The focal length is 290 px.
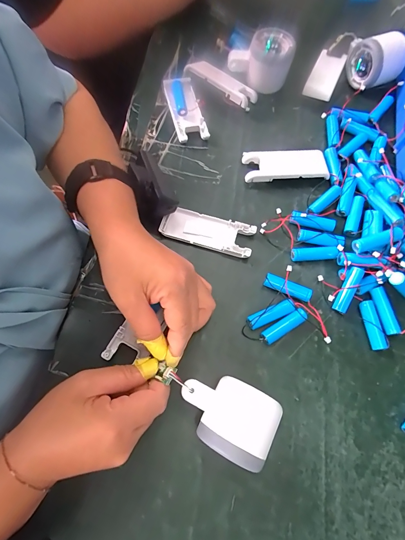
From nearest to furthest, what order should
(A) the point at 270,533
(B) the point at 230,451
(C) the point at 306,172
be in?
(B) the point at 230,451 → (A) the point at 270,533 → (C) the point at 306,172

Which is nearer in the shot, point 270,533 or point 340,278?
point 270,533

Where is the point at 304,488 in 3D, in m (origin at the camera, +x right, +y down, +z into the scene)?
(0.091, 0.194, 0.257)

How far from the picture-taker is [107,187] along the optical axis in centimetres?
27.0

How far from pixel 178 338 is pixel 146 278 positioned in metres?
0.058

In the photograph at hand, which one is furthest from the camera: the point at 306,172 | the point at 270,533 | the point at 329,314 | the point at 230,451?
the point at 306,172

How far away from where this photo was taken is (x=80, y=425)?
0.208 metres

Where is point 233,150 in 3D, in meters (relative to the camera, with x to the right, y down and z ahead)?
(0.040, -0.154, 0.374)

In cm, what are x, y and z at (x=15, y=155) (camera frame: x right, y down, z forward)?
(-15.1, -9.2, 23.2)

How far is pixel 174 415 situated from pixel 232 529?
102 mm

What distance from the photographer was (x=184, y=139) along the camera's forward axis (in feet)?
1.219

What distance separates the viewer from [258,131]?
0.390 metres

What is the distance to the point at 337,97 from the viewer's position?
1.478 feet

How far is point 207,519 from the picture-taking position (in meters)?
0.247

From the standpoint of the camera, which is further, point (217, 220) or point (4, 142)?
point (217, 220)

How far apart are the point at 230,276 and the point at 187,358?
0.100 meters

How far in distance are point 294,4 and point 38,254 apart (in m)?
0.634

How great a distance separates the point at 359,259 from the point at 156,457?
0.278 m

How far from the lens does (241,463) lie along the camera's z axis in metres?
0.216

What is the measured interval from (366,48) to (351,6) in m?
0.211

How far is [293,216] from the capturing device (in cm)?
33.5

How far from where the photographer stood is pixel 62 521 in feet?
0.743
